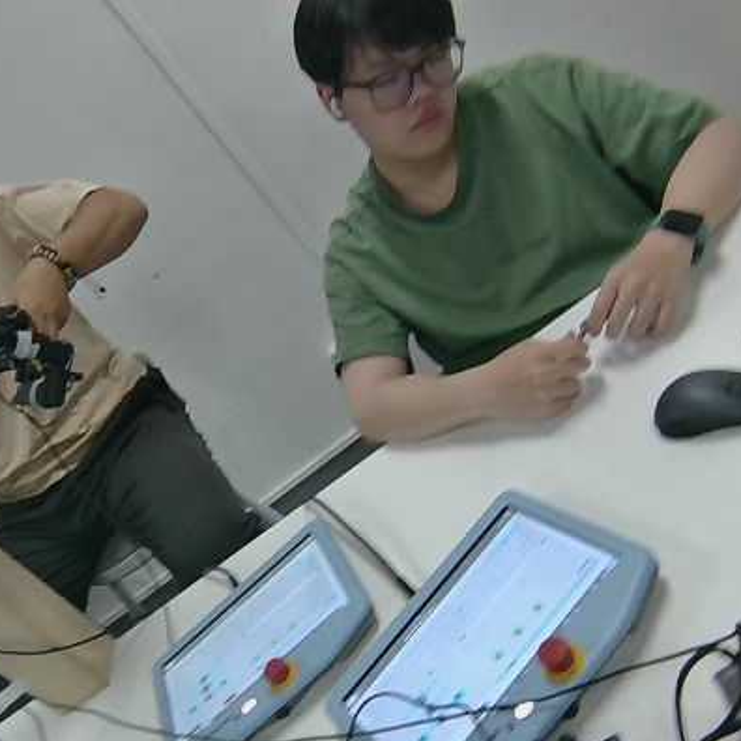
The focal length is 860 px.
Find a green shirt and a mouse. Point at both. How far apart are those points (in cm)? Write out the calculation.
Green shirt: at (573, 146), depth ≈ 112.3 cm
Mouse: at (702, 401), depth ≈ 81.8 cm
Difference across the image ≈ 34.7 cm
Depth difference = 112.3 - 81.8 = 30.5 cm
Straight-line distance = sqrt(difference across the image^2 + depth difference^2) = sqrt(34.7^2 + 30.5^2) = 46.2 cm
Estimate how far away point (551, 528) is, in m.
0.832
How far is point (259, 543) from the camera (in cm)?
121.2
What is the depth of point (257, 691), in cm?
95.7
